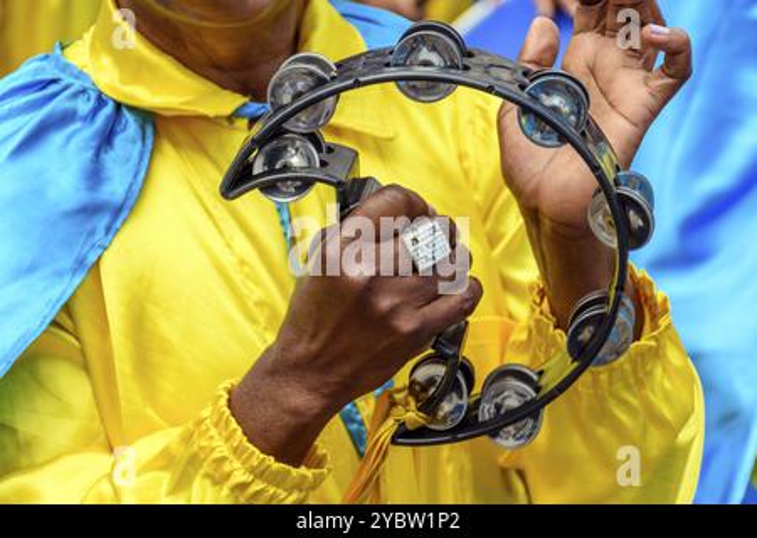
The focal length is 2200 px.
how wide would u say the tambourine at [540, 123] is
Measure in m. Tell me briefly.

Maybe 0.24 m.

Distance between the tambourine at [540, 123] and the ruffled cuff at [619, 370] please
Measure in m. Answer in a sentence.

That's roughly 0.21 m.

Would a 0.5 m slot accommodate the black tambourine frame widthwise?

Yep

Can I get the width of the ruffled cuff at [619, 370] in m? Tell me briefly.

About 0.11 m.

